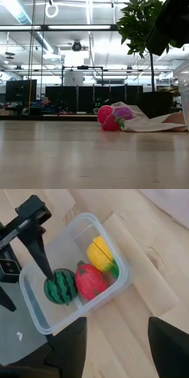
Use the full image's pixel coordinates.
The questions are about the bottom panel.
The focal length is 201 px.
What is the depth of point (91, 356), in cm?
36.2
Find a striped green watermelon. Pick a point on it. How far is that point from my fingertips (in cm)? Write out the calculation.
Where the fingertips would meet: pixel (121, 324), depth ~ 10.9 cm
Striped green watermelon: pixel (60, 287), depth ~ 33.5 cm
Forward = object depth - fingertip depth = 33.5 - 10.9 = 22.6 cm
Right of the fingertips ~ -8.0 cm
Down from the fingertips ~ -2.4 cm
Distance = sqrt(forward**2 + right**2 + down**2) = sqrt(22.6**2 + (-8.0)**2 + (-2.4)**2) = 24.1 cm
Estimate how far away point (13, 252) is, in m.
0.480
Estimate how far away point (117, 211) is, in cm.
35.0
